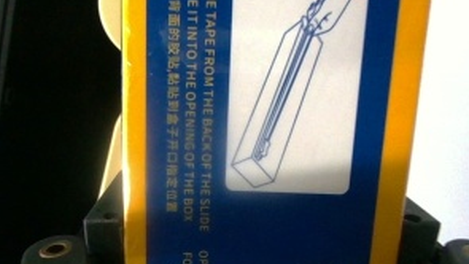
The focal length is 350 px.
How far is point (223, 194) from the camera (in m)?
0.070
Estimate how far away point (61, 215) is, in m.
1.074
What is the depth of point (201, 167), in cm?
6.9
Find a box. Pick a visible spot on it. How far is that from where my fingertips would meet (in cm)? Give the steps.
Where the fingertips would meet: pixel (236, 191), depth ≈ 11.2 cm
Box: pixel (272, 66), depth ≈ 6.5 cm
Forward = object depth − fingertip depth = 6.5 − 11.2 = -4.7 cm
Right of the fingertips ≈ 0.3 cm
Down from the fingertips ≈ -2.6 cm
Straight-line distance = √(forward² + right² + down²) = √((-4.7)² + 0.3² + (-2.6)²) = 5.4 cm
